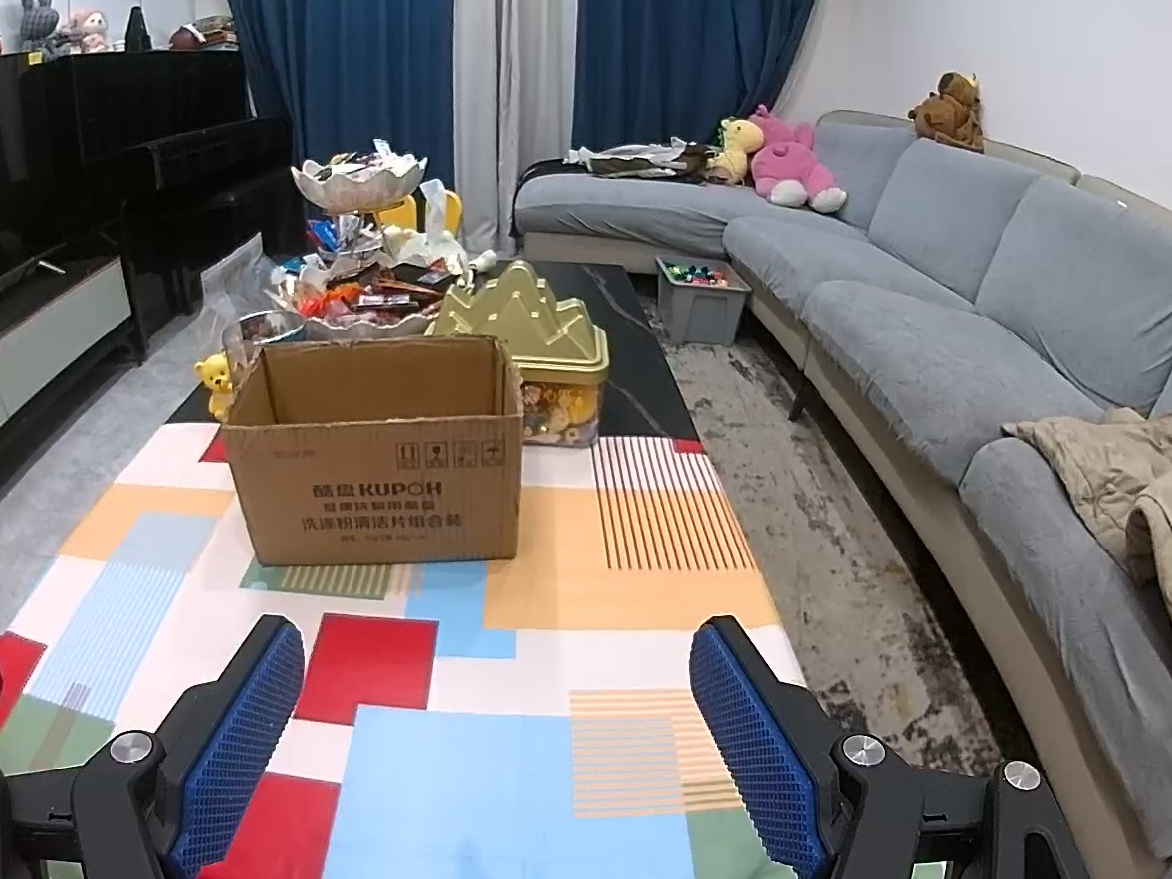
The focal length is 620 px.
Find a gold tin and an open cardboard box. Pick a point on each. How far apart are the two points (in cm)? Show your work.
Gold tin: at (528, 334), depth: about 63.8 cm
Open cardboard box: at (379, 453), depth: about 45.9 cm
Offset in the image plane: about 17.4 cm
Depth offset = 63.8 - 45.9 = 17.9 cm
Total distance = sqrt(offset in the image plane^2 + depth offset^2) = sqrt(17.4^2 + 17.9^2) = 25.0 cm
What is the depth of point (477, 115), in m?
2.498
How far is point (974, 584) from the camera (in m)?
0.753
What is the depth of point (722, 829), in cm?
32.1
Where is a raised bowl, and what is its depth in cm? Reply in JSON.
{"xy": [352, 191], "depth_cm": 76.3}
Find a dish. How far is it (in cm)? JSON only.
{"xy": [358, 299], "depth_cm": 75.9}
